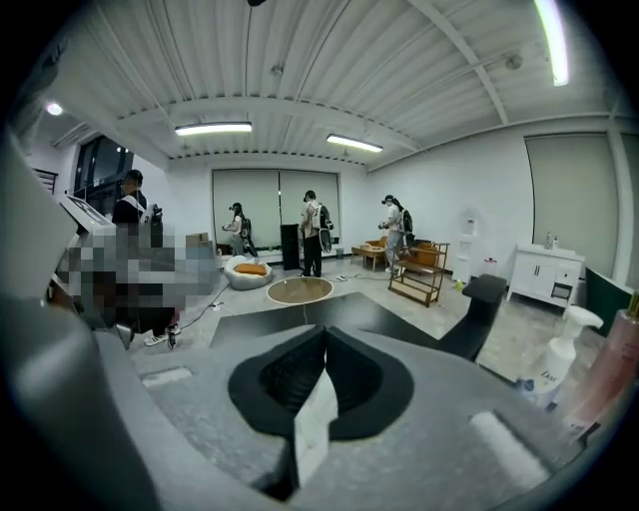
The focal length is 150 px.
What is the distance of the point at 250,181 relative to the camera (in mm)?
3526

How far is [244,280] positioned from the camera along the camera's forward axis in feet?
7.617

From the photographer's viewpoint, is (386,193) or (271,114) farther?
(386,193)

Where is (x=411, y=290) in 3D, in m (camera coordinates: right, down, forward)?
(1.270, 0.587, 1.956)

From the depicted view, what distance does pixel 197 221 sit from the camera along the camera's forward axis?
119.91 inches

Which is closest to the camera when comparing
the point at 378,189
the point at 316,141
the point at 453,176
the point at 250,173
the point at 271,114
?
the point at 271,114

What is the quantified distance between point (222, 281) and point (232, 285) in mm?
388

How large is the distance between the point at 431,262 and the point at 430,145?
249.0 centimetres

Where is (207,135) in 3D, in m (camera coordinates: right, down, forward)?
(-2.226, -2.207, 2.053)

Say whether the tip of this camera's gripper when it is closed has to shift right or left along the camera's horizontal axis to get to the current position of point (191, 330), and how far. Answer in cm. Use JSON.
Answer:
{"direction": "left", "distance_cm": 141.8}

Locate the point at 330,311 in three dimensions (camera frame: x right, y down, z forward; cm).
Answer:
(2.3, 18.4, 43.1)

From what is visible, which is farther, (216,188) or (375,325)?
(216,188)

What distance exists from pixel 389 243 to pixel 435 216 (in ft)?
4.171

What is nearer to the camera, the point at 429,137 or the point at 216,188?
the point at 429,137

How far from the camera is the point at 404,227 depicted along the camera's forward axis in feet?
8.250

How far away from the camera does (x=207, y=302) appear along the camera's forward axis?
1.842 meters

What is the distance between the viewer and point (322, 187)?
4255mm

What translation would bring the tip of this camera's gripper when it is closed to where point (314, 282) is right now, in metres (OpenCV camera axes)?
(-0.094, 0.308, 1.529)

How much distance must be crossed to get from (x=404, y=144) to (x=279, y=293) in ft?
11.573

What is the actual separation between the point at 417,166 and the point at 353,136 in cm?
163.7

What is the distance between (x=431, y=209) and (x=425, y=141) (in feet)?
4.903

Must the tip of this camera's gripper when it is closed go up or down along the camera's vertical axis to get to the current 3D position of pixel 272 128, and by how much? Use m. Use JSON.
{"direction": "up", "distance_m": 2.350}

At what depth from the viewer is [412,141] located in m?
2.572

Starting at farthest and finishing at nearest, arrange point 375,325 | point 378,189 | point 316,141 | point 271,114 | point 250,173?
point 378,189, point 250,173, point 316,141, point 271,114, point 375,325

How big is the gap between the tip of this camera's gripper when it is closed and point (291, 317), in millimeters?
337

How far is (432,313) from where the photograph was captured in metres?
1.488

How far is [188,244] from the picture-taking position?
2664 millimetres
